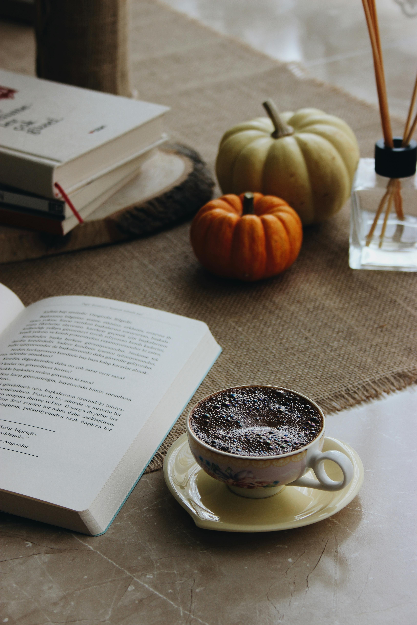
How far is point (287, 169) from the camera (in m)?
0.899
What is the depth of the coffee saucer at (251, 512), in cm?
68.6
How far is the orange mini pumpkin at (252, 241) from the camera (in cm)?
85.5
